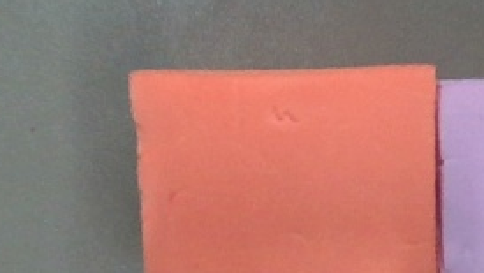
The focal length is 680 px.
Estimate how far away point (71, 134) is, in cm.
18.5
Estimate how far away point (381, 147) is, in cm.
13.5
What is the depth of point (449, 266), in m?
0.140
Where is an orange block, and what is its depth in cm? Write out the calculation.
Position in the image: (291, 180)
Opposite edges: (142, 225), (436, 218)
Span in the image = √((436 − 142)² + (225 − 218)²) = 294 px
True span ≈ 5.8 cm
Depth = focal length × true span ÷ span in the image = 680 × 5.8 ÷ 294 = 13.4 cm
